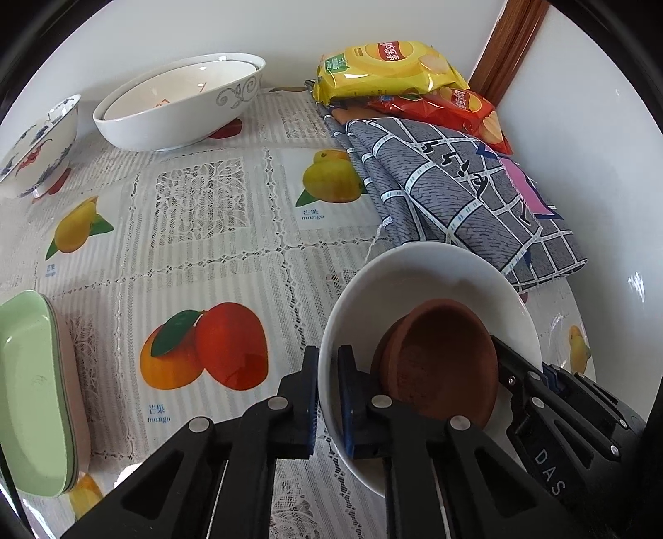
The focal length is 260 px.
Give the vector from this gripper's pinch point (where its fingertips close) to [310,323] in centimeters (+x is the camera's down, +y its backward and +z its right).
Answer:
(-1.4, -2.3, -1.0)

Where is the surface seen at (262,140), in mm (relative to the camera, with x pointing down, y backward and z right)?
(-150, -221, -66)

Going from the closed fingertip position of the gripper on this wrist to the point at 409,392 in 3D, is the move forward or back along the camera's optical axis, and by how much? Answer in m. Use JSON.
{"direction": "back", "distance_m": 0.020}

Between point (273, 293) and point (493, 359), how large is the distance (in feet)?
0.441

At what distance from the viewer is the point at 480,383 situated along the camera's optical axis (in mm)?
111

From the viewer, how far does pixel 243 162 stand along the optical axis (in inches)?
7.78

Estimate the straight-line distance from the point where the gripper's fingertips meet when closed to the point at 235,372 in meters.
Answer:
0.054

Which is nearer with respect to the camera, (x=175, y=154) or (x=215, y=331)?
(x=215, y=331)

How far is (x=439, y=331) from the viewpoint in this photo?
120mm

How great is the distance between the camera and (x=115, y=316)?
0.420 feet

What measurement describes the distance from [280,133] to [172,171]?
11.8cm

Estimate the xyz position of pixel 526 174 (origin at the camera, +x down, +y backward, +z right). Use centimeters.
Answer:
(-15.0, -23.4, 26.1)

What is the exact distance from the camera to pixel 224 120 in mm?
185

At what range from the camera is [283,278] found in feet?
0.532

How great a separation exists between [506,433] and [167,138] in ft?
1.049

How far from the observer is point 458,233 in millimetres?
138

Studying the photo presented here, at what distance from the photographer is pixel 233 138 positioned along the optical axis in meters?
0.217

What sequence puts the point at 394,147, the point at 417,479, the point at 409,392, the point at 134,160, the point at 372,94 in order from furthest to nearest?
the point at 372,94 → the point at 134,160 → the point at 394,147 → the point at 409,392 → the point at 417,479

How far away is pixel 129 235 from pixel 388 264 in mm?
191

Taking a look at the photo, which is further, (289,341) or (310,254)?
(310,254)

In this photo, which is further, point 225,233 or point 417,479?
point 225,233

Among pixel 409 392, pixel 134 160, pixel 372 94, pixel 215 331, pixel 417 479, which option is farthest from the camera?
pixel 372 94

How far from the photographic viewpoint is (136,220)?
159 millimetres

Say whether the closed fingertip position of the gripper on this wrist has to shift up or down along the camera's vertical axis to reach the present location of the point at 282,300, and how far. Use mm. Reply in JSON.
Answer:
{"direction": "up", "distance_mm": 27}

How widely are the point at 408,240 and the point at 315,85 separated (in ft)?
0.746

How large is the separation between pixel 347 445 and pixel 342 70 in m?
0.334

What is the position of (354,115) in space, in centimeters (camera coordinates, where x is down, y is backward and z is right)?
(-20.8, -25.5, 3.2)
